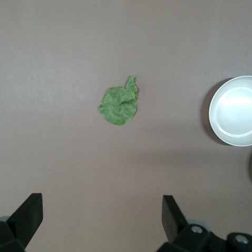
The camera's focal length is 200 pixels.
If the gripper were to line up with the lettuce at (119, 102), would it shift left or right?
right
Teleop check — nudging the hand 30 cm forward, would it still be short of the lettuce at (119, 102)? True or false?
true
